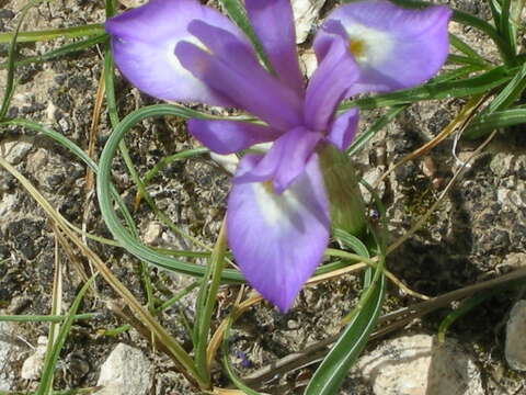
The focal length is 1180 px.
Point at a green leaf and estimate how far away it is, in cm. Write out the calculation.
Location: (436, 90)
Endpoints: (340, 108), (515, 70)
Apparent size = √((515 − 340)² + (108 − 70)²) = 179 px
Real size ≈ 2.7 cm
Distance from the camera = focal length × real size ÷ apparent size = 1180 × 2.7 ÷ 179 = 17.8 cm
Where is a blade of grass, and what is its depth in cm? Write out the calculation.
Location: (209, 302)
Endpoints: (199, 373), (224, 221)
Apparent size = √((224 − 199)² + (373 − 221)²) = 154 px
Real size ≈ 2.2 cm
Distance from the camera = focal length × real size ÷ apparent size = 1180 × 2.2 ÷ 154 = 16.9 cm
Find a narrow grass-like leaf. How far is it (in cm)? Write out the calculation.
Location: (112, 214)
Endpoints: (112, 133), (224, 280)
Apparent size = √((224 − 112)² + (280 − 133)²) = 185 px
Real size ≈ 2.9 cm
Distance from the camera = focal length × real size ÷ apparent size = 1180 × 2.9 ÷ 185 = 18.5 cm
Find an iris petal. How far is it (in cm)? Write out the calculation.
Location: (278, 232)
Endpoints: (260, 156), (274, 304)
Apparent size = √((274 − 260)² + (304 − 156)²) = 149 px
Real size ≈ 1.9 cm
Distance from the camera = focal length × real size ÷ apparent size = 1180 × 1.9 ÷ 149 = 15.0 cm
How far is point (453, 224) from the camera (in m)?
0.19
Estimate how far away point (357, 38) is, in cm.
15.6
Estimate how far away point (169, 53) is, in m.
0.16
